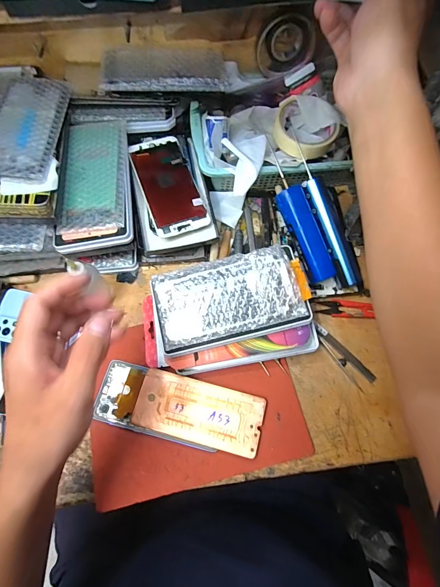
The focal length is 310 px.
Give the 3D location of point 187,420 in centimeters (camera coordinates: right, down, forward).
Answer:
(-3.9, 15.1, 37.3)

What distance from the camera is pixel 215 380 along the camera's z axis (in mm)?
398

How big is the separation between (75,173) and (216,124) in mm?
199

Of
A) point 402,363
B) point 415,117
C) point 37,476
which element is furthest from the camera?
point 402,363

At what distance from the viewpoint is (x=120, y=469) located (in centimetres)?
36.3

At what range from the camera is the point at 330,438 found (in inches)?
14.92

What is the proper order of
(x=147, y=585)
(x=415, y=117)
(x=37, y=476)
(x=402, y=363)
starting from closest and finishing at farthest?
1. (x=37, y=476)
2. (x=415, y=117)
3. (x=402, y=363)
4. (x=147, y=585)

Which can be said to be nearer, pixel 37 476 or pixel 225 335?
pixel 37 476

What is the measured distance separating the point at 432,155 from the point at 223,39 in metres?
0.36

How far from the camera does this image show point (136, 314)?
0.44 m

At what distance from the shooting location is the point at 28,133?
15.26 inches

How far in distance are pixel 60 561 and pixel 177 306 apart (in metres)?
0.41

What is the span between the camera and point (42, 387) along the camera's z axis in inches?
8.74

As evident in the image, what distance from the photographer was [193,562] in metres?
0.34

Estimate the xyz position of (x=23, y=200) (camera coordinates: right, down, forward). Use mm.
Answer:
(-234, -111, 375)

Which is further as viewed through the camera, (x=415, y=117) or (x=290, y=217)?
(x=290, y=217)

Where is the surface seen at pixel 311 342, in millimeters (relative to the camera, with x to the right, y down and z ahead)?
(114, 61, 391)

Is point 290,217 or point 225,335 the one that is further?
point 290,217

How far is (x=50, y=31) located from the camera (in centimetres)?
41.5

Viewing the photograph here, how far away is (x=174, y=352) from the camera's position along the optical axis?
368 mm

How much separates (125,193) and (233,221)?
15.7 cm

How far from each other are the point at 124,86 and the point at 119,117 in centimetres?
4.4

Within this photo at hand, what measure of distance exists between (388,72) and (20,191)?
15.45 inches
